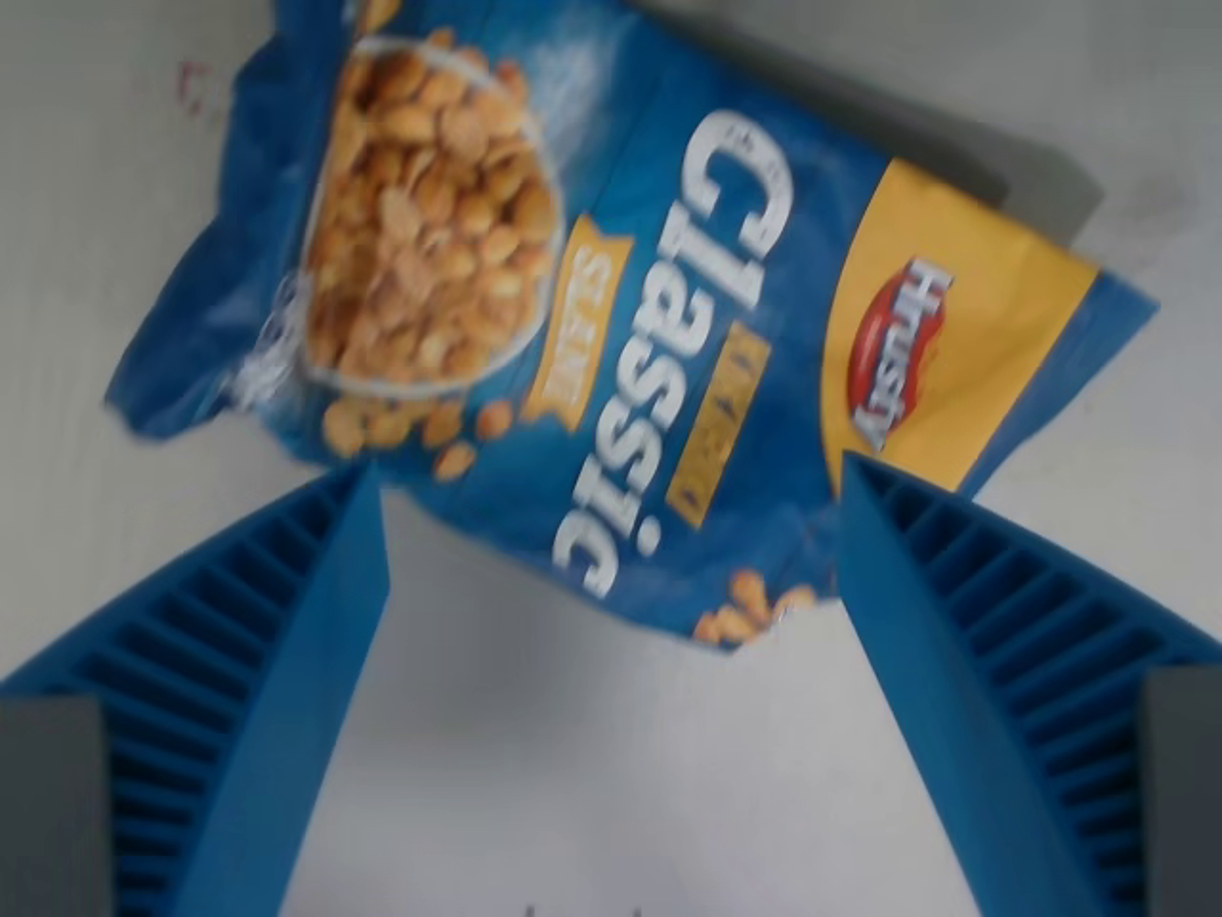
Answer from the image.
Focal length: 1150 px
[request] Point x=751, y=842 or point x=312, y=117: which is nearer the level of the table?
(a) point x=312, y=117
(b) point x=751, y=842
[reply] (b) point x=751, y=842
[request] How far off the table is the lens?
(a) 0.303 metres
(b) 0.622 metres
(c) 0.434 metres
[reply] (a) 0.303 metres
